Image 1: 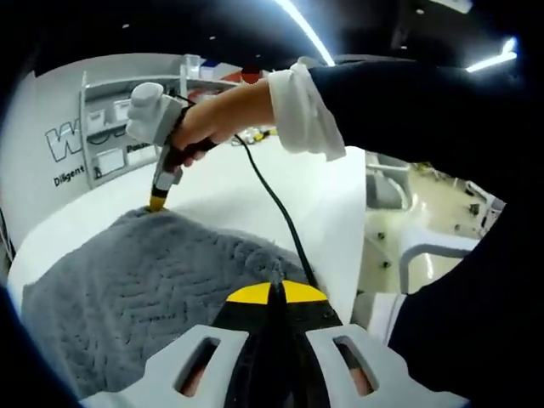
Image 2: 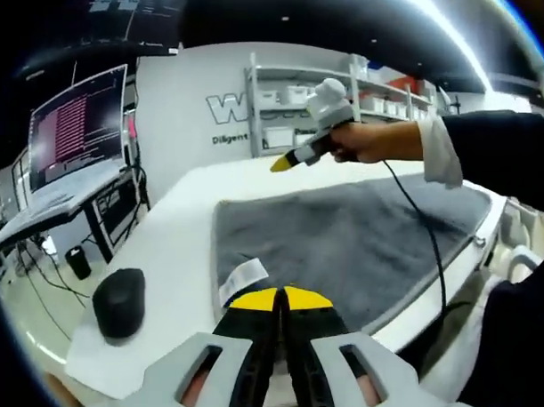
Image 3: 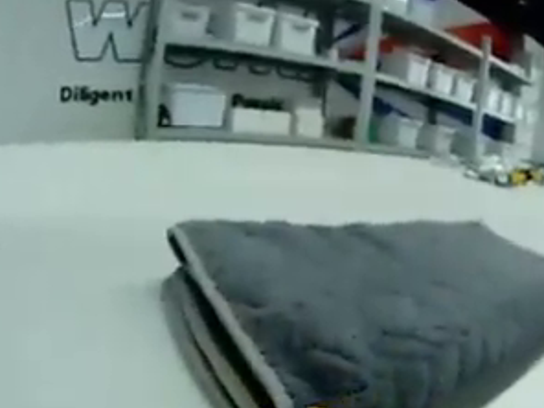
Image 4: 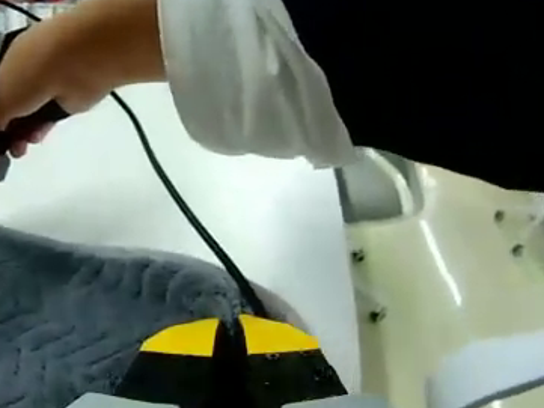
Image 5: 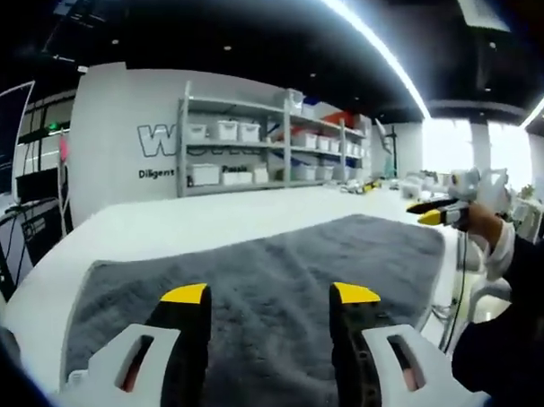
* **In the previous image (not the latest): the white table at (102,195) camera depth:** 0.271 meters
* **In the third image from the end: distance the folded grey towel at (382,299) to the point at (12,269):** 0.256 meters
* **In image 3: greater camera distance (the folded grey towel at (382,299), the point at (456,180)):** the point at (456,180)
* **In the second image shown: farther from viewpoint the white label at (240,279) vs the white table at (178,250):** the white table
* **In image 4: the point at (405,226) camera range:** 1.481 meters
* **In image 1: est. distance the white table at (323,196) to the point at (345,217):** 0.076 meters
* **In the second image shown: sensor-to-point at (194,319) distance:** 0.135 meters
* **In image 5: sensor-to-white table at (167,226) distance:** 0.481 meters
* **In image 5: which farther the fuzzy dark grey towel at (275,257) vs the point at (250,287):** the fuzzy dark grey towel at (275,257)
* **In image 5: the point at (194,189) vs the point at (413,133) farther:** the point at (413,133)
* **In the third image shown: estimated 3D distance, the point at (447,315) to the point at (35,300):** 0.242 meters
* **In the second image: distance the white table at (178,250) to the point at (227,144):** 2.667 meters
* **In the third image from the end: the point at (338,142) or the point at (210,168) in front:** the point at (210,168)
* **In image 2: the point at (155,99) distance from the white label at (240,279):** 3.127 meters
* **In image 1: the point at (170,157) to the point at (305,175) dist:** 0.279 meters
